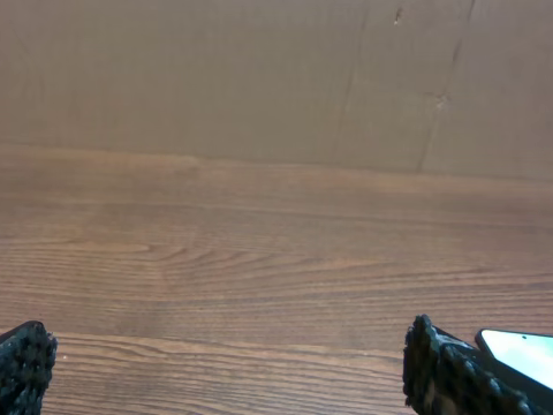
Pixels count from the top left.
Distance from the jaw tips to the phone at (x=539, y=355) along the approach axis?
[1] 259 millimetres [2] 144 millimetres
[2] 144 millimetres
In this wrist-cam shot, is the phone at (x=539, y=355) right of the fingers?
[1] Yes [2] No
[1] Yes
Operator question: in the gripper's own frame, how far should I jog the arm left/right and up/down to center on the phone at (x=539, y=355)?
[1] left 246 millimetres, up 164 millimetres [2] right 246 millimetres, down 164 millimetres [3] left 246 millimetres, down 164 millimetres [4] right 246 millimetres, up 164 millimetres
[2] right 246 millimetres, down 164 millimetres
